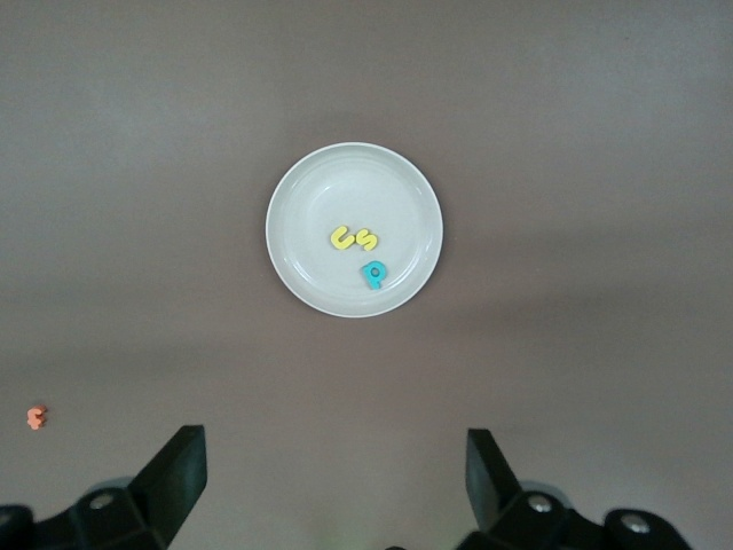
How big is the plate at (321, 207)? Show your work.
Real size ≈ 20.1 cm
Edge pixels: (291, 167), (417, 293)
Apparent size = √((417 − 291)² + (293 − 167)²) = 178 px
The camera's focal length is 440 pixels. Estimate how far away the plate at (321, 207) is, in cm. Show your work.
Depth = focal length × real size / apparent size = 440 × 20.1 / 178 = 49.7 cm
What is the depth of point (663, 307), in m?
0.551
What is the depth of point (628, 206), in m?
0.519
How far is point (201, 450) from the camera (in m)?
0.146
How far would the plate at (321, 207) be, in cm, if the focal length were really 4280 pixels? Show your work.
Depth = focal length × real size / apparent size = 4280 × 20.1 / 178 = 483.3 cm
